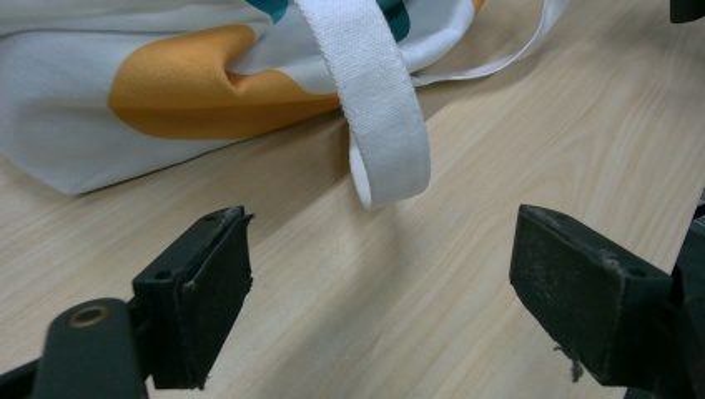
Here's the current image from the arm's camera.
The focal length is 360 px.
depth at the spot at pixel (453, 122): 8.5 in.
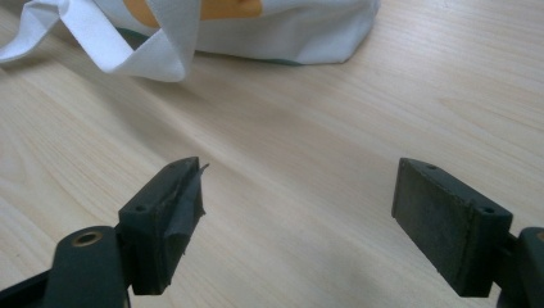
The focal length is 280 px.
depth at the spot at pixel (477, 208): 2.6 in.
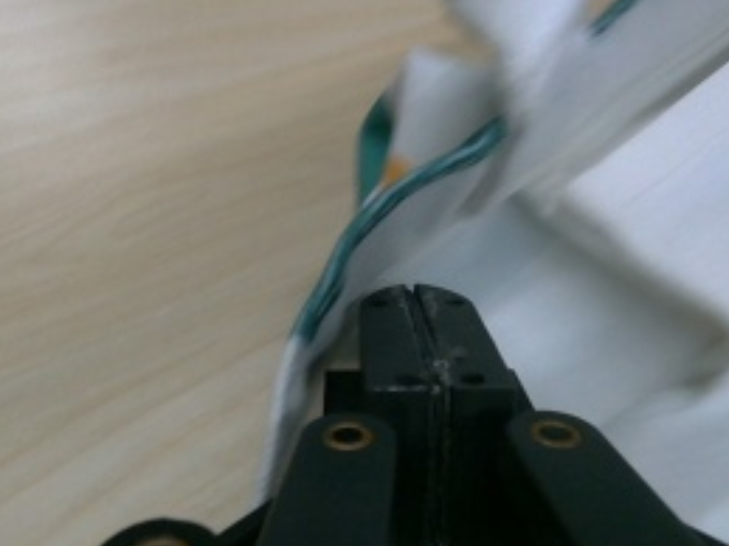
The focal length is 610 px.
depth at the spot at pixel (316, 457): 2.7 in.
